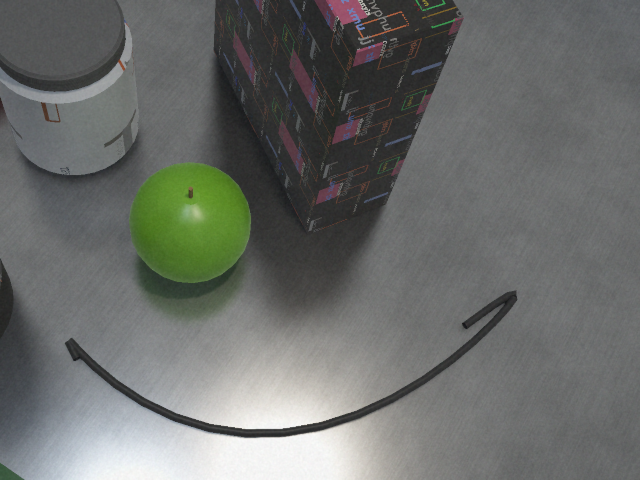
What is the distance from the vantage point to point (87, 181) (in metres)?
0.612

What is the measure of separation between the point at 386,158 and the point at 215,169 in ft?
0.343

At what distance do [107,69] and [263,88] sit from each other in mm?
104

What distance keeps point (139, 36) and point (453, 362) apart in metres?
0.321

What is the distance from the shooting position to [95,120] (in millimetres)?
558

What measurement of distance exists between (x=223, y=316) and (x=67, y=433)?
11.7 cm

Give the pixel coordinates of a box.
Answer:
(335, 91)

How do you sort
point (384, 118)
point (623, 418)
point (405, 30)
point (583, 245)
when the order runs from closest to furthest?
point (405, 30) → point (384, 118) → point (623, 418) → point (583, 245)

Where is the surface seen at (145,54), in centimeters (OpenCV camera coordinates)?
(-12.5, -13.3, 66.1)

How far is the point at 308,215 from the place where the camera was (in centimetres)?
59.8

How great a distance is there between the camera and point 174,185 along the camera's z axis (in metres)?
0.544

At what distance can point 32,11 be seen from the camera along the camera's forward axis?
0.531m

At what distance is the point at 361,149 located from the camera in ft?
1.754

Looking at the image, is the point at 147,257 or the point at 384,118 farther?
the point at 147,257

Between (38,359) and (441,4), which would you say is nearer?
(441,4)

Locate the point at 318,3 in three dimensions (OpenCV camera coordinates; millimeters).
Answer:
(-1, -117, 456)

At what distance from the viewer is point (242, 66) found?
61.5cm

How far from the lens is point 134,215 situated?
21.69 inches
